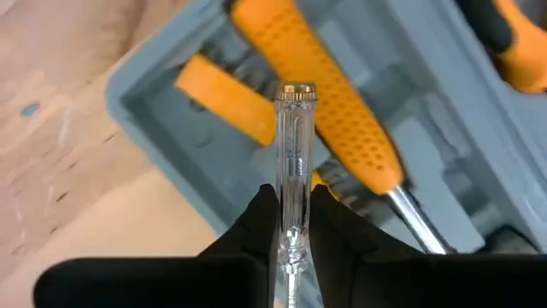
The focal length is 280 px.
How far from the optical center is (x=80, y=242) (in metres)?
0.155

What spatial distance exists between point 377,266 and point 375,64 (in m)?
0.096

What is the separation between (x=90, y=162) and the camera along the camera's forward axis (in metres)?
0.145

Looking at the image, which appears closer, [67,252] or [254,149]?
[254,149]

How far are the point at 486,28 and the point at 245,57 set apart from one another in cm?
9.8

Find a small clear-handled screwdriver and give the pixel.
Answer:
[294, 146]

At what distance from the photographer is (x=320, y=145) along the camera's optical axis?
4.97 inches

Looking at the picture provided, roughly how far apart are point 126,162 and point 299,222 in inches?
3.87

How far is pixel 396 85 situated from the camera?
123 mm

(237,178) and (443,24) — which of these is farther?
(237,178)

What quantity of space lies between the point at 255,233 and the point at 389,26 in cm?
9.9

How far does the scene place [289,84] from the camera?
9.4cm

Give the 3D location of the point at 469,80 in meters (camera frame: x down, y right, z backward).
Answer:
(-0.030, 0.081, -0.114)

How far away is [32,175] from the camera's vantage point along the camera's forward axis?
146 millimetres

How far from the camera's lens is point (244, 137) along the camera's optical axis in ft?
0.436

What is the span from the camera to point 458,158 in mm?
126

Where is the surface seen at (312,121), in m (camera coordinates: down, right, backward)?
(-0.012, 0.014, -0.098)
